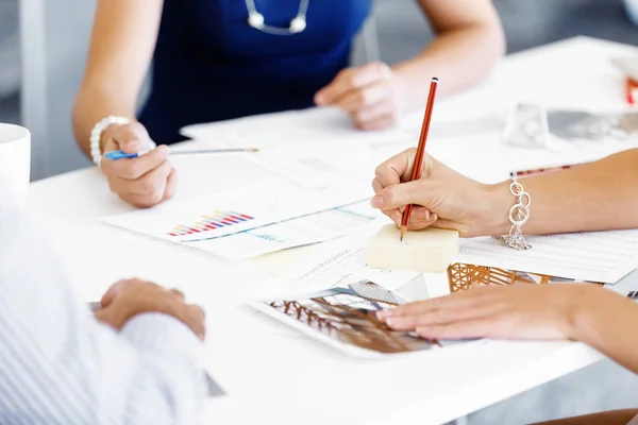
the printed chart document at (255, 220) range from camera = 5 ft
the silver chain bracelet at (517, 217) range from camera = 5 ft
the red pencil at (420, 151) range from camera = 4 ft
